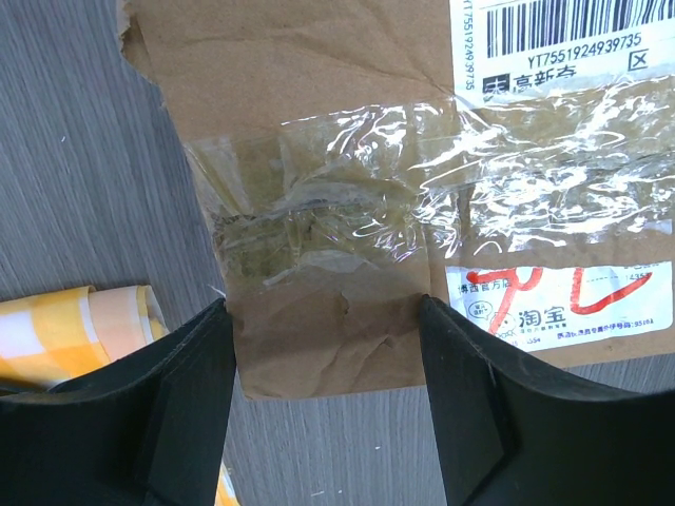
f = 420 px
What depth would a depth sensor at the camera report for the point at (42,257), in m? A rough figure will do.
0.22 m

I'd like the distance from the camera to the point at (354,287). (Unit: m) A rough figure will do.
0.13 m

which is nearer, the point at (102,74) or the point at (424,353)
the point at (424,353)

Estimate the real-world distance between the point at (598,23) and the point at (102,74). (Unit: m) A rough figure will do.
0.19 m

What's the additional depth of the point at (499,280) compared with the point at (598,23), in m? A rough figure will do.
0.04 m

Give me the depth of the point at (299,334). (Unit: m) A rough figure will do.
0.14 m

